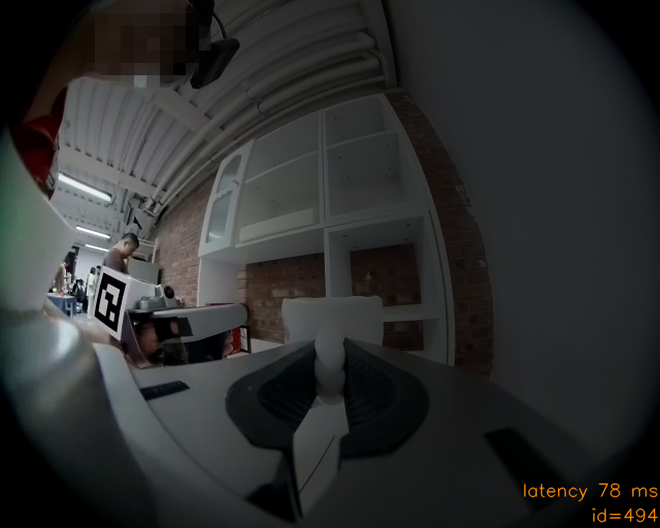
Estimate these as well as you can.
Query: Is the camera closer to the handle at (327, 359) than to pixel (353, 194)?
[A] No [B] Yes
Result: [B]
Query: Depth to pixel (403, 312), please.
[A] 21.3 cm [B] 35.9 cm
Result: [B]
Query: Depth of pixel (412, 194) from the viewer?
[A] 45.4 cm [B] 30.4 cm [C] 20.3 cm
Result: [A]
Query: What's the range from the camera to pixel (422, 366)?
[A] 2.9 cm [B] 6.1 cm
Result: [B]
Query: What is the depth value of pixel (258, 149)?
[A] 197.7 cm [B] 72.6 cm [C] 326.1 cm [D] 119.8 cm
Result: [B]
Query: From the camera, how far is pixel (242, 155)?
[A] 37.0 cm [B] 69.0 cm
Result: [B]
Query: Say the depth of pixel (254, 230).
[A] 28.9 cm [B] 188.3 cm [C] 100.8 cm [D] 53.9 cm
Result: [D]
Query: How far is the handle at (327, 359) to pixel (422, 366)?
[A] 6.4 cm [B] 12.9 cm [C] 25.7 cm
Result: [A]
